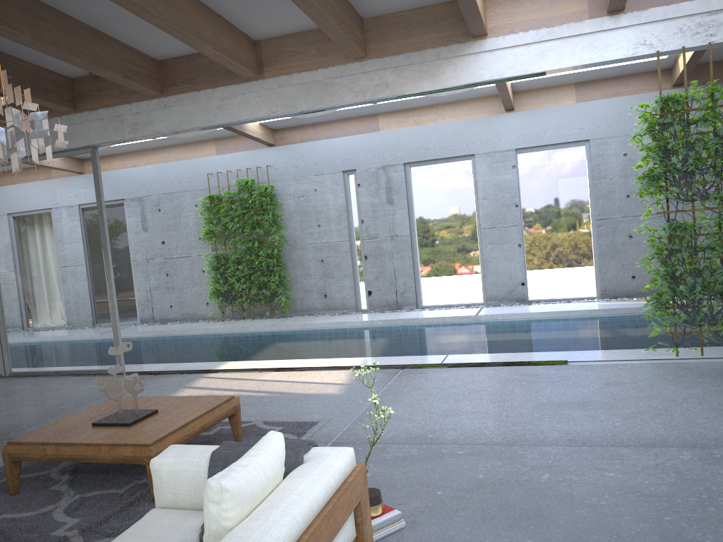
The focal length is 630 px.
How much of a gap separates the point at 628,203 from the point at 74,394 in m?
8.02

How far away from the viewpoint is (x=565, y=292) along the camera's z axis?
9.99 meters

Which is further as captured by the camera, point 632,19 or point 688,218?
point 688,218

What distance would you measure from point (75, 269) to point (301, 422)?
426 centimetres

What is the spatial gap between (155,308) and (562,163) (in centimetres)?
795

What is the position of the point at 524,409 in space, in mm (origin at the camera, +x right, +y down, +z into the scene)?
(1225, 1040, 4693)

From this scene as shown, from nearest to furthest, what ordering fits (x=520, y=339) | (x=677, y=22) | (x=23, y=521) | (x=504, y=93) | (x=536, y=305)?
(x=23, y=521), (x=677, y=22), (x=520, y=339), (x=504, y=93), (x=536, y=305)

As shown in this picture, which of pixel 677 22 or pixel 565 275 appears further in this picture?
pixel 565 275

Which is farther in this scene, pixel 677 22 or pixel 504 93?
pixel 504 93

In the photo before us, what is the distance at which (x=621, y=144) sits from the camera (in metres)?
9.48

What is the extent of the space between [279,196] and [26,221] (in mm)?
4433

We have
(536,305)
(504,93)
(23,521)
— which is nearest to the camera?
(23,521)

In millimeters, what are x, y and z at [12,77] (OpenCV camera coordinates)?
(-3576, -1978, 6414)

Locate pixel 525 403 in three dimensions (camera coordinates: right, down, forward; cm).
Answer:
(127, 103, 485)

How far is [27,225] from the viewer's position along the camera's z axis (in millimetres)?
7820

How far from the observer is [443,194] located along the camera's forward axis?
10429mm

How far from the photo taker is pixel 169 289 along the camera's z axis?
477 inches

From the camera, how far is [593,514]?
118 inches

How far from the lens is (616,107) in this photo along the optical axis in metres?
9.45

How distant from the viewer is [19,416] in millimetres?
5962

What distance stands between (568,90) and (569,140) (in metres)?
0.79

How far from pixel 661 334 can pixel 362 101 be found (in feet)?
14.0

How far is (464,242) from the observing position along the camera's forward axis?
10395mm
